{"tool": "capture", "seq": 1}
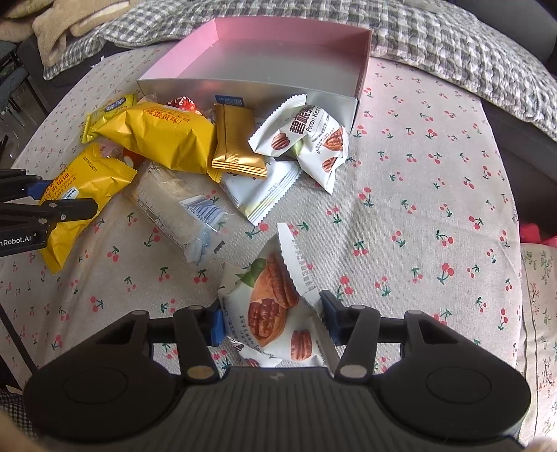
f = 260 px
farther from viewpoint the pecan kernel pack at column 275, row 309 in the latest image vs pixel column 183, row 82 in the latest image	pixel column 183, row 82 in the latest image
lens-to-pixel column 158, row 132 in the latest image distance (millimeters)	171
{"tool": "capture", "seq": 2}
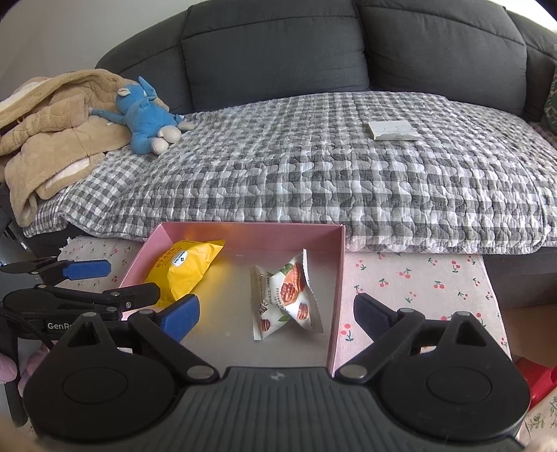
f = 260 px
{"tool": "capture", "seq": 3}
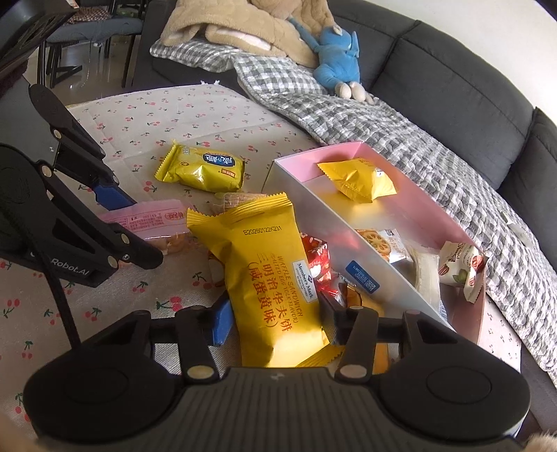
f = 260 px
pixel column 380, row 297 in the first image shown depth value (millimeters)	167
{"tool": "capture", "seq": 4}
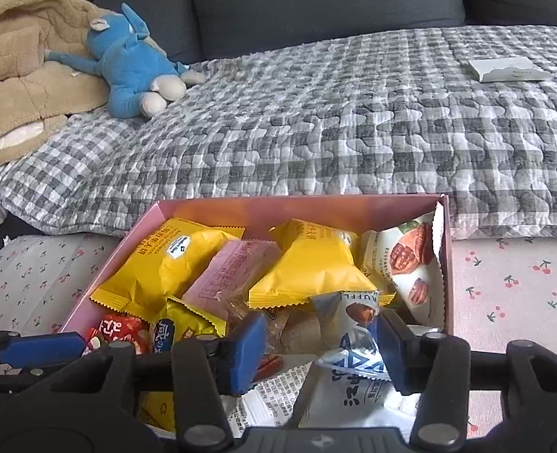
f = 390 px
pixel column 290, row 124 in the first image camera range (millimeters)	175
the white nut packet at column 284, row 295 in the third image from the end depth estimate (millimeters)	221
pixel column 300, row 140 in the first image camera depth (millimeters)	183
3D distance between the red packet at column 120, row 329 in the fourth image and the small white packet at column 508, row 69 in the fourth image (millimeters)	398
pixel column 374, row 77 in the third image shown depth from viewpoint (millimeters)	741
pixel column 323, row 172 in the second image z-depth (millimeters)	324
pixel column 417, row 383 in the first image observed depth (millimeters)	46
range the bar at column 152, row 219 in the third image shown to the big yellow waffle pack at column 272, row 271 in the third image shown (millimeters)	102
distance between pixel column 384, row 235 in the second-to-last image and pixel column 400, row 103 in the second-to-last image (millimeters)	680
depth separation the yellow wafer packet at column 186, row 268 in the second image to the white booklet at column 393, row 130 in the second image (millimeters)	78
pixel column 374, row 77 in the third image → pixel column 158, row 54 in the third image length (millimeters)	735
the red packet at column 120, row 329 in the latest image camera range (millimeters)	251
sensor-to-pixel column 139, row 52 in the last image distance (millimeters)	663
